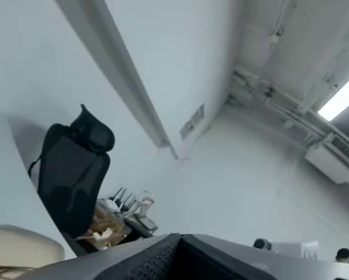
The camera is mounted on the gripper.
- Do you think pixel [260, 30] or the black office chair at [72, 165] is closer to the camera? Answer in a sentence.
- The black office chair at [72, 165] is nearer the lens.
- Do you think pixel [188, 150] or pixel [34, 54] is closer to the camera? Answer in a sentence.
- The closer one is pixel [34, 54].
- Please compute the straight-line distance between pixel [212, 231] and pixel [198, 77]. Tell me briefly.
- Around 2.25 metres, point to point.
